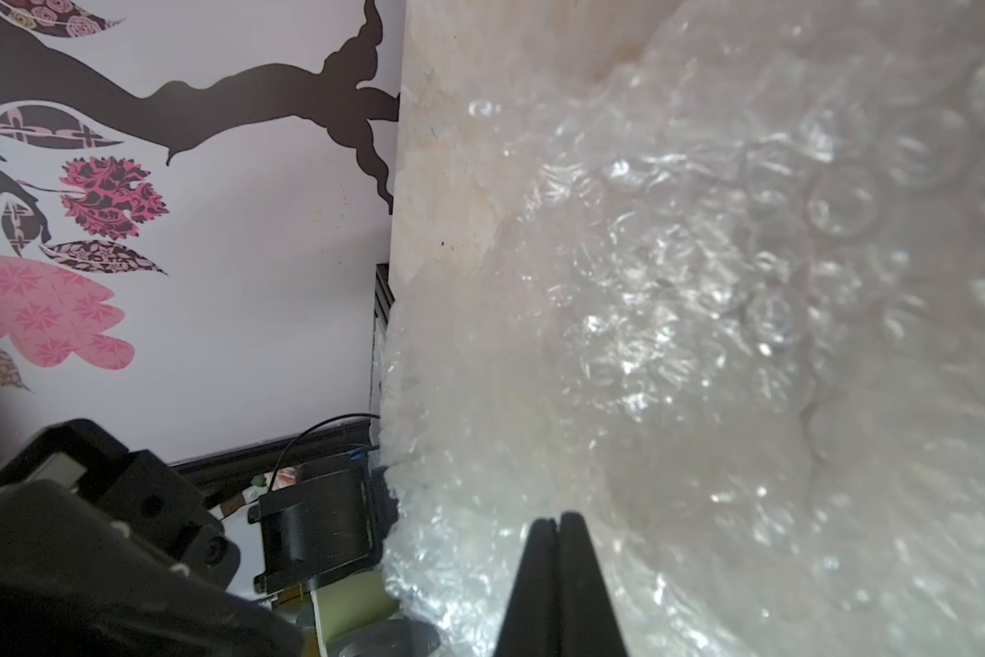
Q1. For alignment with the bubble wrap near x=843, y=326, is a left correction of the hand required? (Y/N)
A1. N

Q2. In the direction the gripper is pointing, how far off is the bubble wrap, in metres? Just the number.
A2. 0.056

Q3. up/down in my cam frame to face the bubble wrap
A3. up

